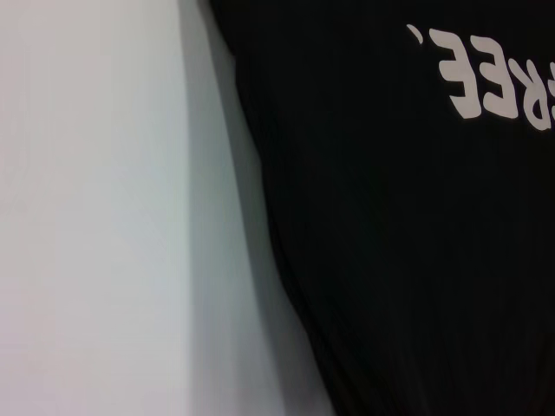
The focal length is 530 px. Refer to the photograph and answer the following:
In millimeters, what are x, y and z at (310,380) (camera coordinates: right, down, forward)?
(15, 66, 206)

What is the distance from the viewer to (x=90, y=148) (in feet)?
0.590

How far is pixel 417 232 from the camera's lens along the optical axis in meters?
0.235

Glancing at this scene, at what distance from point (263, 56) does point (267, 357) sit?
121mm

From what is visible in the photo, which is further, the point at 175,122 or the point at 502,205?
the point at 502,205

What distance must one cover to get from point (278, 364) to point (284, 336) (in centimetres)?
1.0

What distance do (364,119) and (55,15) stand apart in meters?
0.131

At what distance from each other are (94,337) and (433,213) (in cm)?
15.7

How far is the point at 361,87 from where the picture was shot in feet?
0.806

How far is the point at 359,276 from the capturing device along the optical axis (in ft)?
0.680

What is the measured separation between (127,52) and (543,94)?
0.268 metres

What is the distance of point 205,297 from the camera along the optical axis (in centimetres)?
19.0

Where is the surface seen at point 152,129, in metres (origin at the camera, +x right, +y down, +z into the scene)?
(-0.044, -0.030, 0.194)

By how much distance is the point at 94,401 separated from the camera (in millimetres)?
161

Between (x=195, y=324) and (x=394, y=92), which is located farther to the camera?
(x=394, y=92)

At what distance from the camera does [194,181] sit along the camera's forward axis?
199mm

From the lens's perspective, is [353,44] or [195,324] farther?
[353,44]

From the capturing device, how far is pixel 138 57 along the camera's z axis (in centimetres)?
19.9

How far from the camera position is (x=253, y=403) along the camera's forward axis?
190 millimetres

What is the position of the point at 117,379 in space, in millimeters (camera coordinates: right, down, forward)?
(-48, 53, 166)

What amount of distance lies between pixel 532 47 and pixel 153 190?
285 millimetres
